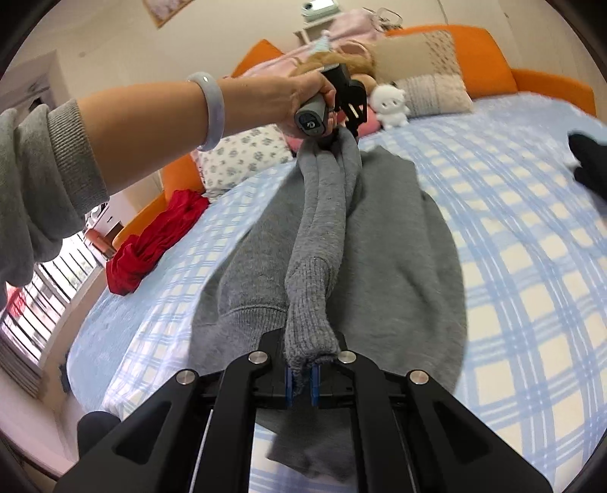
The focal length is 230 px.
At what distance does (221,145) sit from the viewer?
2.656 ft

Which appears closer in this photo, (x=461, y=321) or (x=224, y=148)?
(x=461, y=321)

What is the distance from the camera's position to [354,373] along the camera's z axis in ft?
0.229

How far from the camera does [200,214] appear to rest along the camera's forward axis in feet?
2.723

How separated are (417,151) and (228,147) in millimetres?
685

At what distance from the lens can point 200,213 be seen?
32.93 inches

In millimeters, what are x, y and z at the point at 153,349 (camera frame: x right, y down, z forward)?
(-273, 174, 336)

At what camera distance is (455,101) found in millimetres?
560

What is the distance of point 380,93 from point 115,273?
3.493 ft

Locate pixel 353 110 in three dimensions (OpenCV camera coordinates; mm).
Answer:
(87, -251, 351)

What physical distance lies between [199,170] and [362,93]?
0.963 m

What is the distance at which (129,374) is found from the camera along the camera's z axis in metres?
0.310

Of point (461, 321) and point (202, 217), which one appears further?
point (202, 217)

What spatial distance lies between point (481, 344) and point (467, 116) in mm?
765

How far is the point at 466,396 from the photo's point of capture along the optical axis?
10.7 centimetres

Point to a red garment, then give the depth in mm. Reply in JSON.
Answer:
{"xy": [152, 243], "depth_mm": 737}

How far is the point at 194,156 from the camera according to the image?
39.39 inches

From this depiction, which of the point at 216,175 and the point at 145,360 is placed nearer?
the point at 145,360
